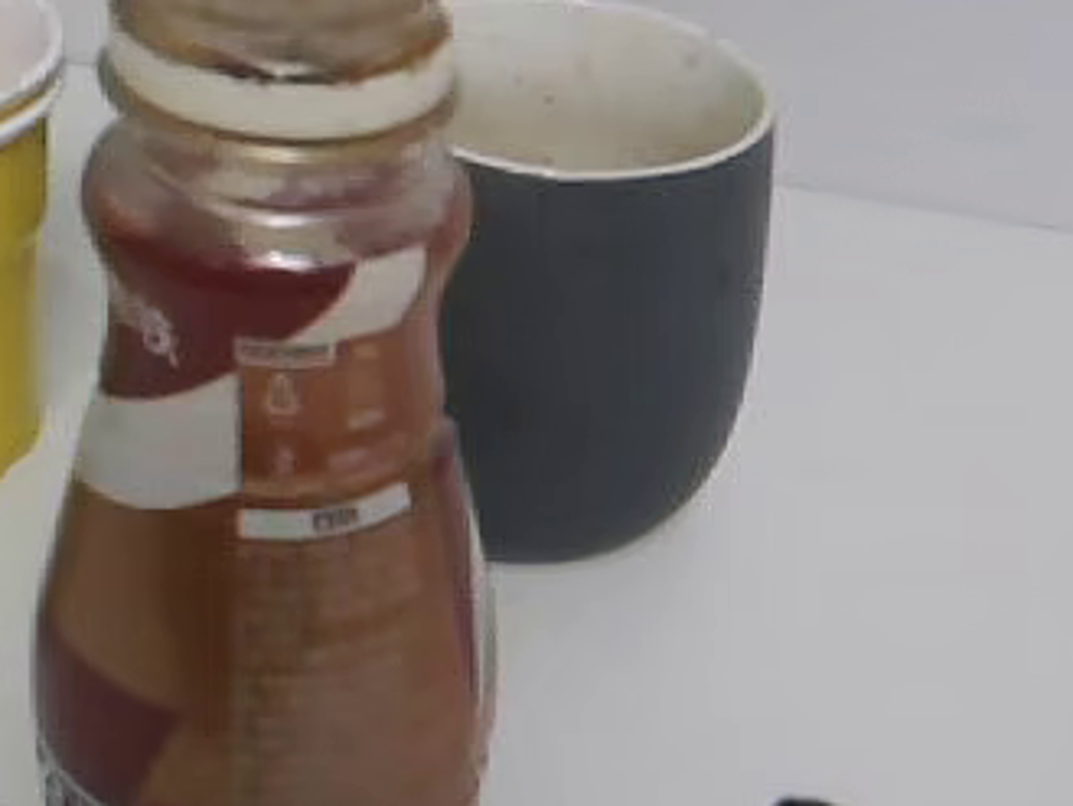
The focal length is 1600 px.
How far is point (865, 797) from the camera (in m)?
0.273
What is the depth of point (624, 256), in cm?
26.6
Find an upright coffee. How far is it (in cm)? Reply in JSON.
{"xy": [265, 569], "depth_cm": 15.7}
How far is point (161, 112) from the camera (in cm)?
13.4
